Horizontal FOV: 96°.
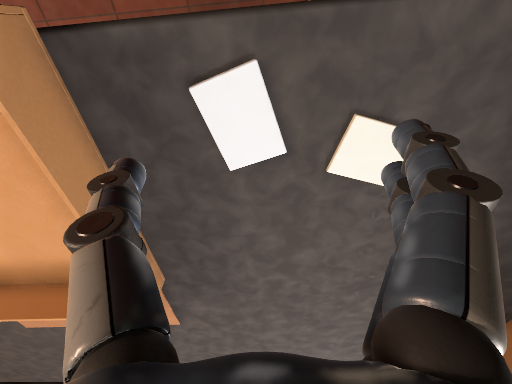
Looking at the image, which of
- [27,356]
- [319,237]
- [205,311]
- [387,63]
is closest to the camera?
[387,63]

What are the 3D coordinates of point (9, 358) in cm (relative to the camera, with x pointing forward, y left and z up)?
(91.9, 97.9, -66.1)

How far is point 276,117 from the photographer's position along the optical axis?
34.3 centimetres

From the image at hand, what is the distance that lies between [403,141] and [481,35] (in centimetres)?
32.0

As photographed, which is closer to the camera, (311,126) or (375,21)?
(375,21)

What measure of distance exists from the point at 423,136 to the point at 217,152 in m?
0.315

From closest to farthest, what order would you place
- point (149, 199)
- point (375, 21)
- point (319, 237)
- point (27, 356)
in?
1. point (375, 21)
2. point (149, 199)
3. point (319, 237)
4. point (27, 356)

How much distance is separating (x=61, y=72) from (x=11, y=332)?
970 millimetres

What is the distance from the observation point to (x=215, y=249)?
1.697 feet

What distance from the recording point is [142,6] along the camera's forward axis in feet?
2.822

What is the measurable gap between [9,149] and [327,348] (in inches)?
39.26

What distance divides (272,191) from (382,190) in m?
0.198

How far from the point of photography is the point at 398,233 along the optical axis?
0.091 meters

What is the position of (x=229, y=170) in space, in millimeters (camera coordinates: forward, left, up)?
(397, 46, 37)

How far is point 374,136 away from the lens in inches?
13.75

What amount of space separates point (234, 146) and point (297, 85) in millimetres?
126

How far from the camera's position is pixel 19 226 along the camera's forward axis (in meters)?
0.474

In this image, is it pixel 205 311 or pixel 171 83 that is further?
pixel 205 311

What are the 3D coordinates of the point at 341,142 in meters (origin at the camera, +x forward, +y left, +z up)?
(0.357, -0.132, 0.076)

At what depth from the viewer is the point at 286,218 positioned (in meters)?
0.460

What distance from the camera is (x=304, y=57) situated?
0.298 meters

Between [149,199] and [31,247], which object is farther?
[31,247]

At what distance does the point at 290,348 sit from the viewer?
0.818 metres
